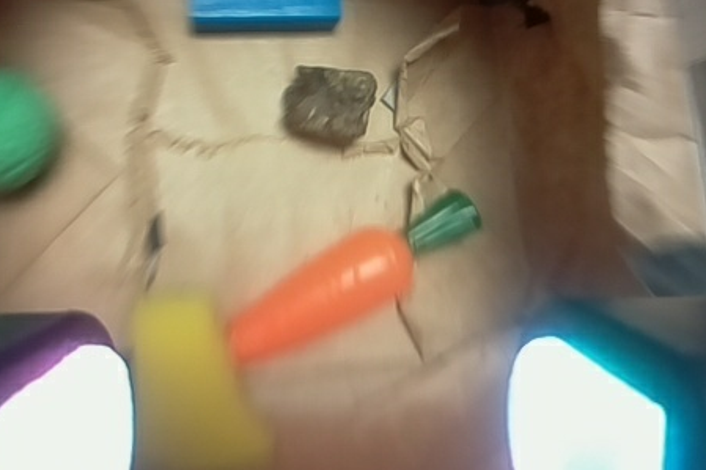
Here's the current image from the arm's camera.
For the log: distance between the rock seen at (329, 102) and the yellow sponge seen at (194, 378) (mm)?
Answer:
I get 111 mm.
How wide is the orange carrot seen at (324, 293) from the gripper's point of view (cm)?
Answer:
2.8 cm, roughly.
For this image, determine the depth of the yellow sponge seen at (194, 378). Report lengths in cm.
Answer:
It's 17.5 cm away.
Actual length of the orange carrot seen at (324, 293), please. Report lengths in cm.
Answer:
My estimate is 7.8 cm.
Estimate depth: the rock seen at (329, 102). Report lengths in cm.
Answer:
20.3 cm from the camera.
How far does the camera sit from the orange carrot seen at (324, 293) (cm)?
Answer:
19.2 cm, roughly.
